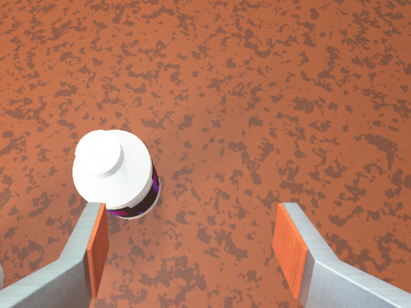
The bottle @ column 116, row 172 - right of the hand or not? No
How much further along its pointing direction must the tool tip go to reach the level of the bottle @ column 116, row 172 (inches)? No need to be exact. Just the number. 3
